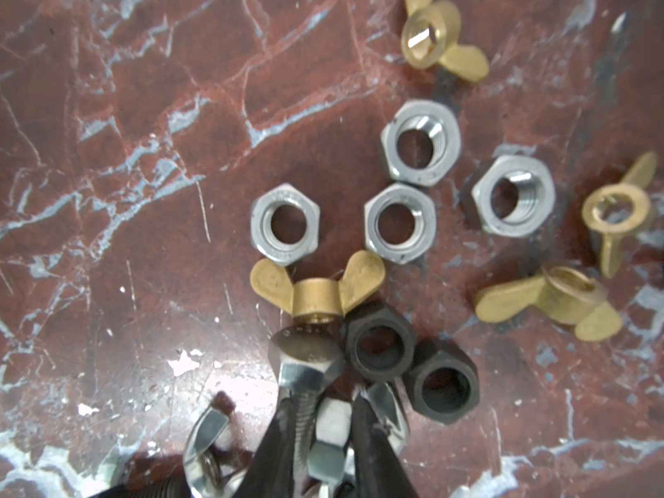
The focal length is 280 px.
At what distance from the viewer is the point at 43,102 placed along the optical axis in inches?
4.07

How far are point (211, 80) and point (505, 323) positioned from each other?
0.139m

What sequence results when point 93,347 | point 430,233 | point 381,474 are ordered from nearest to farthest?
point 381,474 < point 430,233 < point 93,347

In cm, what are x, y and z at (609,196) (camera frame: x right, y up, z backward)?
(9.0, 1.6, -9.5)

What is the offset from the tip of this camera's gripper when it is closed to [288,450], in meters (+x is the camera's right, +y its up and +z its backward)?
(-0.006, 0.003, 0.022)

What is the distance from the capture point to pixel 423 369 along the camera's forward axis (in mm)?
98

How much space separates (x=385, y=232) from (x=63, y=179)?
0.128 m

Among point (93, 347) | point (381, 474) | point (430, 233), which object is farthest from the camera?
point (93, 347)

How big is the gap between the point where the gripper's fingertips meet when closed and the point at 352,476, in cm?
4.0

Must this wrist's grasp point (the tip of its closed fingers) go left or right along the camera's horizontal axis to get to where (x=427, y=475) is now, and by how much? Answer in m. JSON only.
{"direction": "right", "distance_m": 0.044}

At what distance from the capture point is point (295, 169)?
0.344 ft

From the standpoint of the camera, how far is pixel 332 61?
0.329ft

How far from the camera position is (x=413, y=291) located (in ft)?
0.359

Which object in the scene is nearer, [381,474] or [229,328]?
[381,474]

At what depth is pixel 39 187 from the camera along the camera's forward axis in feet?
0.351

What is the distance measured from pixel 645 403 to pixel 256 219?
0.161 meters

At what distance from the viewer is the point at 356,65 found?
10.0 cm

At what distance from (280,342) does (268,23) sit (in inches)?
4.16

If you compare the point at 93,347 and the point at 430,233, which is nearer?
the point at 430,233

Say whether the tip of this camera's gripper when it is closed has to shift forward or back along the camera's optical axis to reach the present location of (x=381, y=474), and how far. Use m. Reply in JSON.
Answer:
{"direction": "back", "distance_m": 0.031}

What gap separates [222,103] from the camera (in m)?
0.102

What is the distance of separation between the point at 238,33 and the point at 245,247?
7.2 cm

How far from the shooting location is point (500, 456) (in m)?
0.116

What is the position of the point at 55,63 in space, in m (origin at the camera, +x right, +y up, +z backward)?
(-0.104, 0.065, -0.102)

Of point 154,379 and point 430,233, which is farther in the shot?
point 154,379

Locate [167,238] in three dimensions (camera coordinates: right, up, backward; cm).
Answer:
(-6.5, 0.4, -10.9)

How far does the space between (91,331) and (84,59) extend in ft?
0.328
